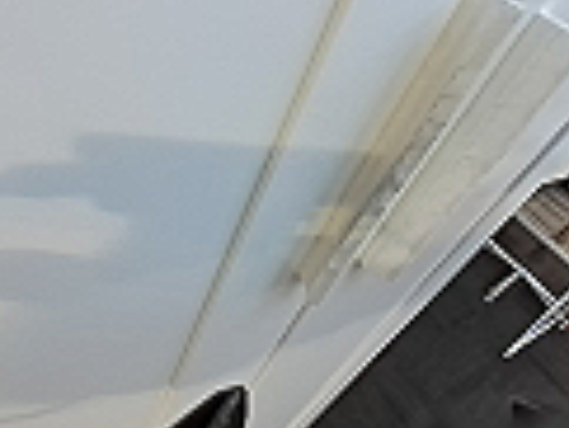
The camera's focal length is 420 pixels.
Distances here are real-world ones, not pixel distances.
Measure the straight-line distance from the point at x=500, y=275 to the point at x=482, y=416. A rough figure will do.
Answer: Roughly 92cm in a straight line.
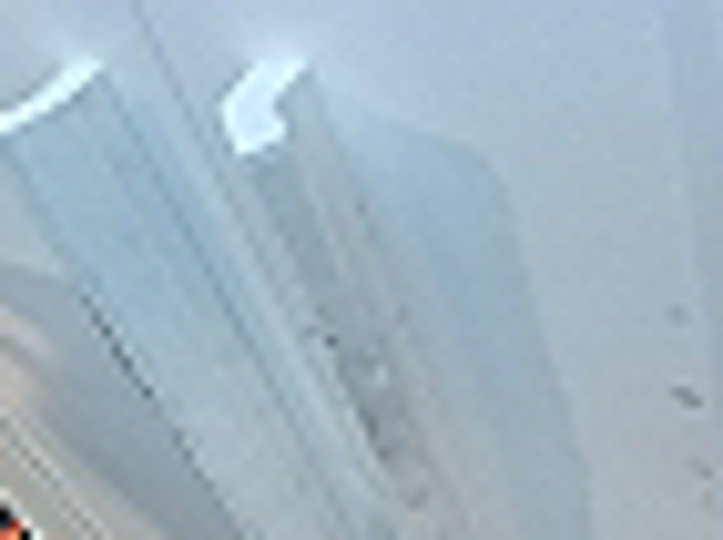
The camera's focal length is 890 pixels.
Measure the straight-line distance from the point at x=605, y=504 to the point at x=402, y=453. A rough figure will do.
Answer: Roughly 5cm in a straight line.
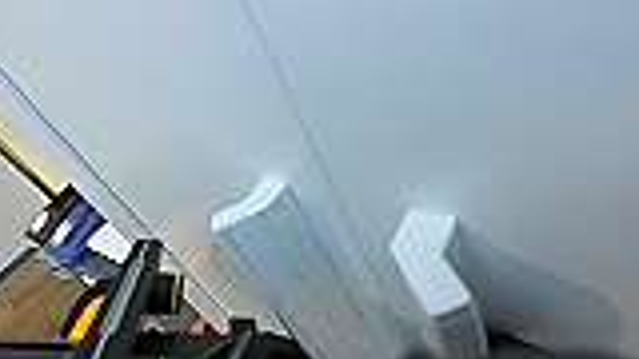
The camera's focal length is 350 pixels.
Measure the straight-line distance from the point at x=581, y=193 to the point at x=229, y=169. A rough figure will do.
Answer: Roughly 13cm in a straight line.
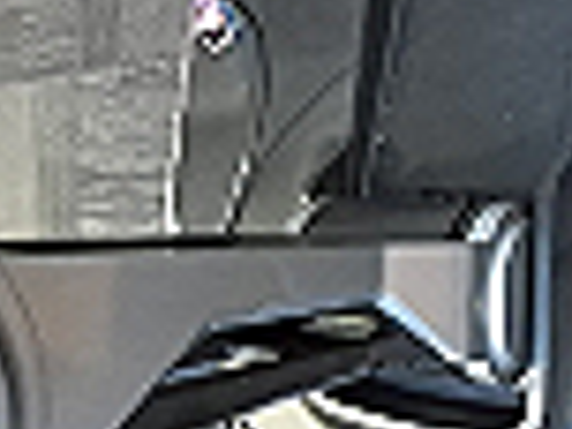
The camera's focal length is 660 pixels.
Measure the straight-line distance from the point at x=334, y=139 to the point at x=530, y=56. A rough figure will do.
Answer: Roughly 18cm in a straight line.
